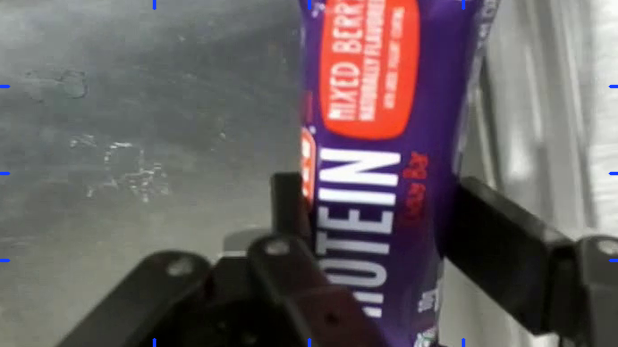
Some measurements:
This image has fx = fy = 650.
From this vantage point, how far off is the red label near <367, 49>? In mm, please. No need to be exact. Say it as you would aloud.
One hundred twenty-nine millimetres
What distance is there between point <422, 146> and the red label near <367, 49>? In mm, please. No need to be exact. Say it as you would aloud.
Twenty-five millimetres
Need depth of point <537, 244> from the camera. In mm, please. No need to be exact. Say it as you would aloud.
One hundred thirty-six millimetres
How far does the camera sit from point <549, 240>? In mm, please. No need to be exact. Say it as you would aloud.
One hundred thirty-five millimetres
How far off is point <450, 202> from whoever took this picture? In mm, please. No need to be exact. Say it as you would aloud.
One hundred fifty-two millimetres
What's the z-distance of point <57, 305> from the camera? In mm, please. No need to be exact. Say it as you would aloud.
Four hundred twenty-three millimetres
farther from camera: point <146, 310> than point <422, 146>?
Nope
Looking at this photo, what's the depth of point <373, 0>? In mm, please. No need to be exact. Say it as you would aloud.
One hundred twenty-four millimetres
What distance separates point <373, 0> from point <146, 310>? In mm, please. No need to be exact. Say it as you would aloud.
Seventy millimetres
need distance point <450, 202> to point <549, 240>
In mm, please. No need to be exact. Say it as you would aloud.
Twenty-four millimetres
